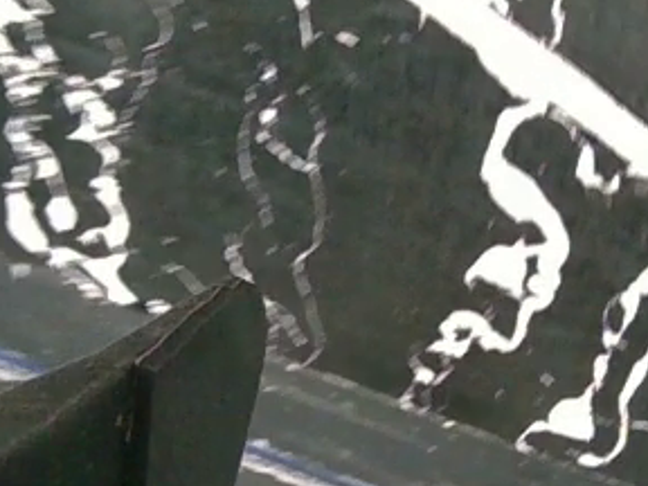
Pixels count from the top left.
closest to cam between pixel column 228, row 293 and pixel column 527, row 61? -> Pixel column 228, row 293.
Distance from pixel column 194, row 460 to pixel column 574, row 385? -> 16.9 cm.
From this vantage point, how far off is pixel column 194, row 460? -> 12.4 cm.
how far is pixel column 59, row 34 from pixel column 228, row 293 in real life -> 13.9 cm.
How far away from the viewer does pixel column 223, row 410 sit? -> 13.7 cm.
